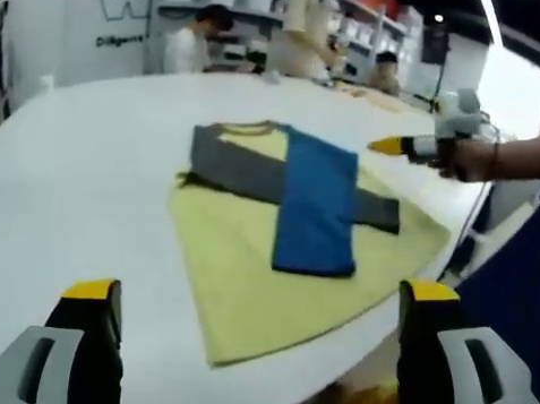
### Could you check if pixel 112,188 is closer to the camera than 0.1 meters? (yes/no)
no

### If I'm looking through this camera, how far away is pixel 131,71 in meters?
2.005 meters

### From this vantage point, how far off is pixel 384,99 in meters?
1.380 meters

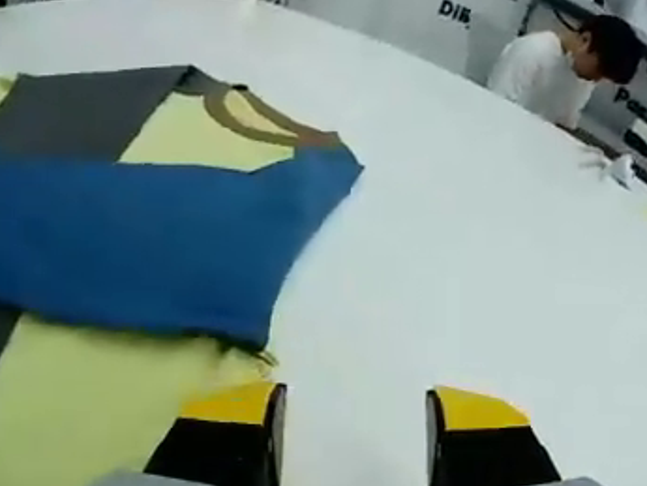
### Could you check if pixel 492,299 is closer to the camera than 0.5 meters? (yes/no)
yes

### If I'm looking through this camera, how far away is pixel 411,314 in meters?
0.181 meters

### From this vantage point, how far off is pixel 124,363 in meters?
0.116 meters

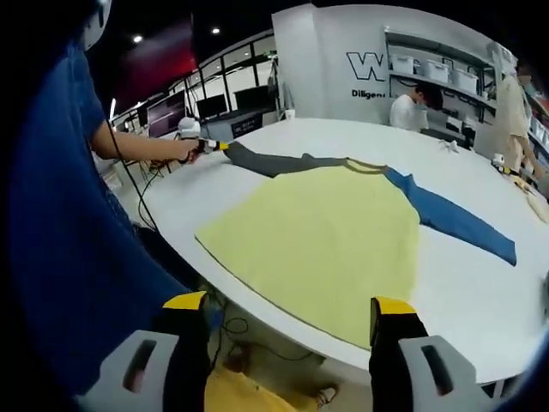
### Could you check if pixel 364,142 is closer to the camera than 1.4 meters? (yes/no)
yes

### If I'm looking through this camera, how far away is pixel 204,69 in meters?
3.426 meters

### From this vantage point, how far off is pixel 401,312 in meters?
0.076 meters

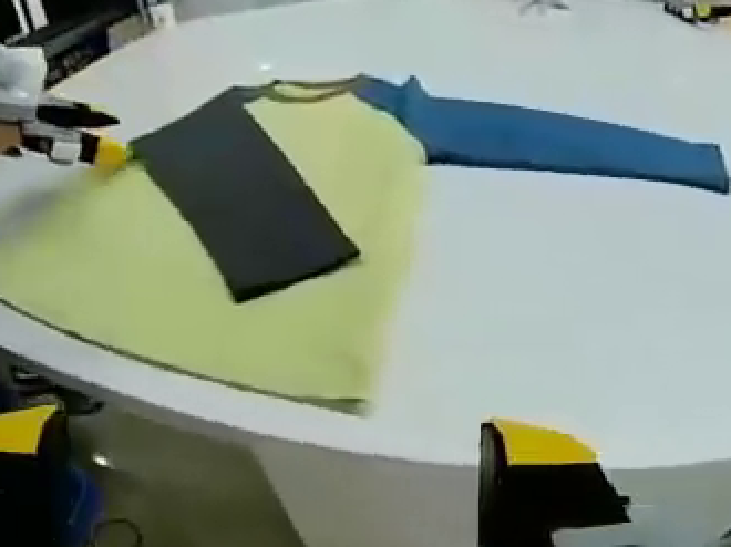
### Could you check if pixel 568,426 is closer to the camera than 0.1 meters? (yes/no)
no

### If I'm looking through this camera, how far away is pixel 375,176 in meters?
0.391 meters

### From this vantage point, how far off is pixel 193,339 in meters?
0.272 meters

